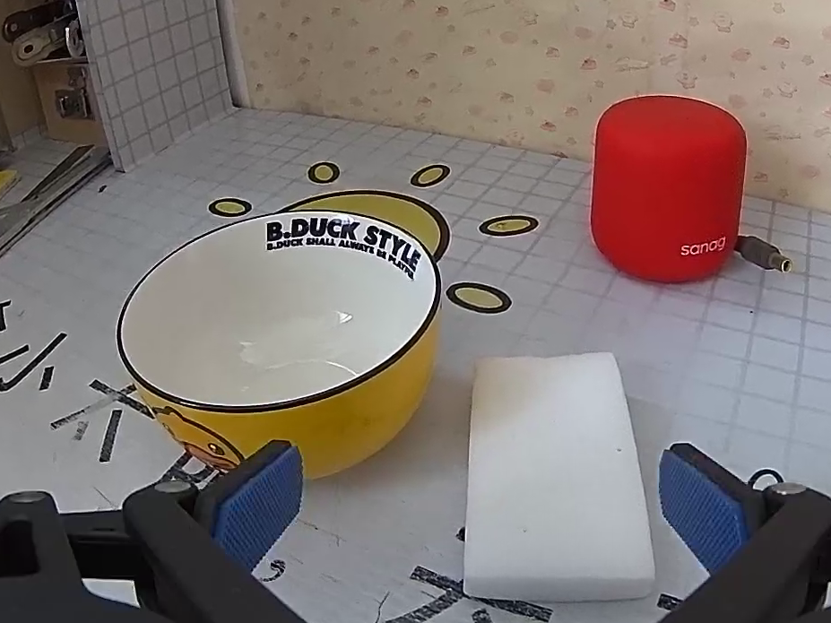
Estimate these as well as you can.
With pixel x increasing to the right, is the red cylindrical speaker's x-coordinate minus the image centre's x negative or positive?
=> positive
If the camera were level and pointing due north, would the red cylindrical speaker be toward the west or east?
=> east
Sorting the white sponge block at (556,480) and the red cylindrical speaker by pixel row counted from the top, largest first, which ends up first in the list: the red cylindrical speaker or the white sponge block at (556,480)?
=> the white sponge block
